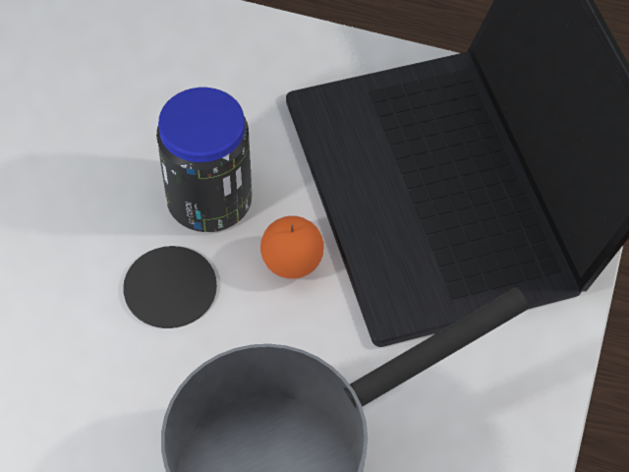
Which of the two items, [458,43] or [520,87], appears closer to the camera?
[520,87]

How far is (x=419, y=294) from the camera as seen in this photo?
121.6 cm

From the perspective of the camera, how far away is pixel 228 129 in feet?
3.839

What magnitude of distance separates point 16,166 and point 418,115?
1.373ft

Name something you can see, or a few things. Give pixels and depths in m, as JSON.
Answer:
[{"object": "laptop", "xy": [476, 168], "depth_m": 1.297}]

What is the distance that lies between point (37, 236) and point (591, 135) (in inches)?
21.43

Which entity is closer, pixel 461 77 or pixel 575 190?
pixel 575 190

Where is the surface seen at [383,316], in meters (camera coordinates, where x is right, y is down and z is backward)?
(0.065, 0.076, -1.203)

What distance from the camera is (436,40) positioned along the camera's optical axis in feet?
7.884

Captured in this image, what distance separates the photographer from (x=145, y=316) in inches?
47.62

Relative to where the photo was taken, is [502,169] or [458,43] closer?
[502,169]

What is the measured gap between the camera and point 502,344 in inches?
47.32

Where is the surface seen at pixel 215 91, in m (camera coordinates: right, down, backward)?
(-0.092, -0.135, -1.194)

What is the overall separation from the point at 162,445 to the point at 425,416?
255 mm

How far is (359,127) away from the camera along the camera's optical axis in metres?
1.323

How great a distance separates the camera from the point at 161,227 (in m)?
1.268

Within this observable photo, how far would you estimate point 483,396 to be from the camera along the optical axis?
3.847 ft

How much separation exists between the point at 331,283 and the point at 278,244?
0.074m
